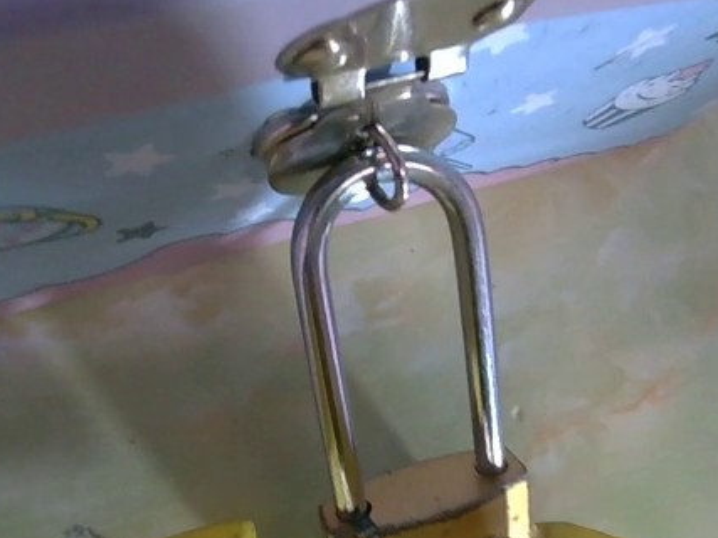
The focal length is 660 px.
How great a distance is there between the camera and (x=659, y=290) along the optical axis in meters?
0.13

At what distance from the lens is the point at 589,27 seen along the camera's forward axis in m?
0.07

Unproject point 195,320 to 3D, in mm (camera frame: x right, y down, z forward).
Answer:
(-27, 9, 109)

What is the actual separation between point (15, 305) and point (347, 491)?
0.188 feet

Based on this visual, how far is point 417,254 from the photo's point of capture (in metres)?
0.12

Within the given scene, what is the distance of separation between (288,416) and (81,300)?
0.124 ft

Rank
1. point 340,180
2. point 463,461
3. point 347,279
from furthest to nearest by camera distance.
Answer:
1. point 347,279
2. point 463,461
3. point 340,180

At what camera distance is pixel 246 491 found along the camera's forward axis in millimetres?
104

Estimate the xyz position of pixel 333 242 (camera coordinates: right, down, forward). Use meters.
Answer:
(-0.004, -0.004, 0.116)

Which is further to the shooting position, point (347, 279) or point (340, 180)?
point (347, 279)

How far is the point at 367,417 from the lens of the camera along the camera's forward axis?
11.0 cm

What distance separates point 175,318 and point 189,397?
0.043 feet

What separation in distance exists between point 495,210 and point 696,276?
1.71 inches

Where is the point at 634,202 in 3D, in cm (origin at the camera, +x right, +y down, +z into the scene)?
(5.5, -1.3, 12.9)

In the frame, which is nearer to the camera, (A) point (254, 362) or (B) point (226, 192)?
(B) point (226, 192)

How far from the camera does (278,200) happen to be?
0.09 meters

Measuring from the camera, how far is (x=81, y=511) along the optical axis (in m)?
0.10

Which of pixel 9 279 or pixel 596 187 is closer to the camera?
pixel 9 279

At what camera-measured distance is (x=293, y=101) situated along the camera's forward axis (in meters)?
0.06

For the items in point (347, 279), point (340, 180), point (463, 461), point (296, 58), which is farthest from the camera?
point (347, 279)

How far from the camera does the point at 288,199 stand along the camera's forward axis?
0.302 ft

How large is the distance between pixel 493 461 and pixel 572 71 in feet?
0.17
